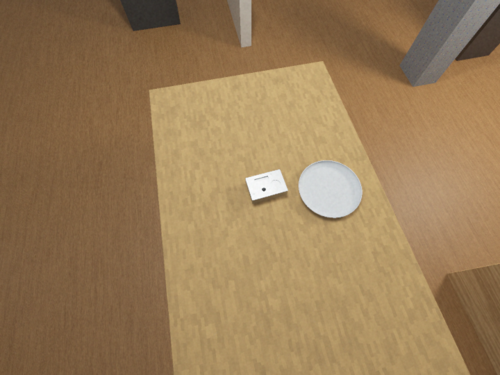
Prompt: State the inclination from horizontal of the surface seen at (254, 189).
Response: Approx. 0°.

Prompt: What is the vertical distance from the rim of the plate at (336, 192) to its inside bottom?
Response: Approx. 2 centimeters.

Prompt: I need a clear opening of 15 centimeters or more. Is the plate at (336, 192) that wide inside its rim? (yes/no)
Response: Yes.

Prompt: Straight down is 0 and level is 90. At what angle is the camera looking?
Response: Approx. 25°.

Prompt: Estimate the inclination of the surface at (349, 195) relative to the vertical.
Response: Approx. 90°.

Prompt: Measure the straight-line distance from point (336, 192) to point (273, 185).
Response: Approx. 26 centimeters.

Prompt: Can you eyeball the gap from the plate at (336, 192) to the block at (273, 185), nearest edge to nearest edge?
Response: Approx. 5 centimeters.

